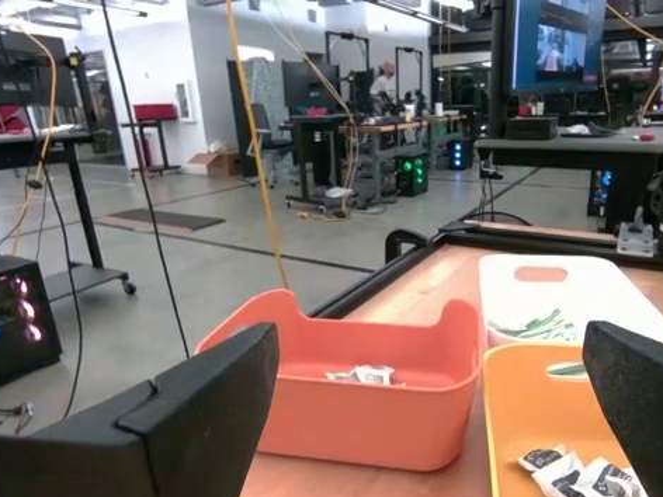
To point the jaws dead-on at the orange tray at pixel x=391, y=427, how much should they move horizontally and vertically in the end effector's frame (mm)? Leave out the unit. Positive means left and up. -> +8, -151
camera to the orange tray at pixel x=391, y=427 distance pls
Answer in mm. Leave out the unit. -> 296
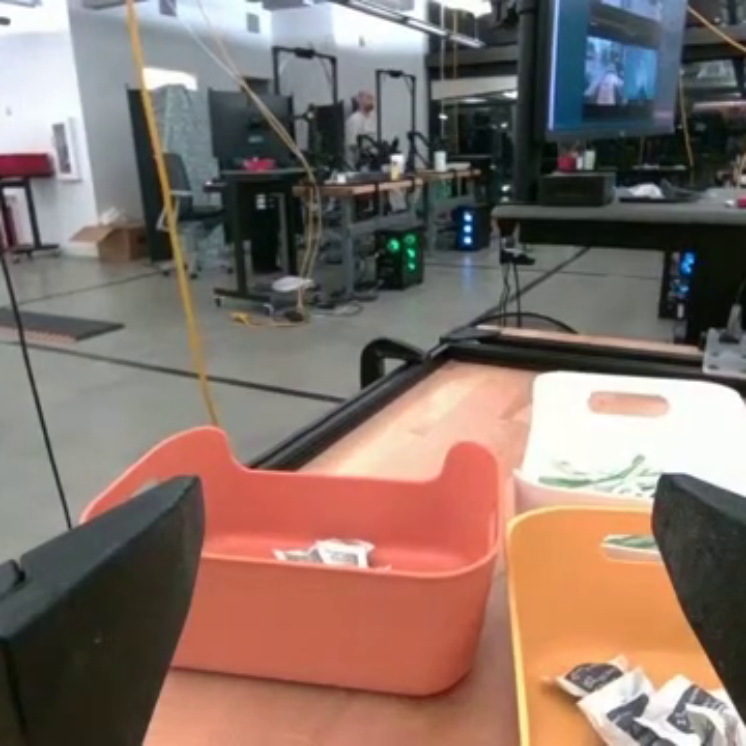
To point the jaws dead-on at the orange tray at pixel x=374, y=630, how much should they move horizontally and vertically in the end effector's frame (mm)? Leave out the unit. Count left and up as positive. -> +6, -150
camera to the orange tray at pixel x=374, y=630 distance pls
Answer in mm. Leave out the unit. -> 295
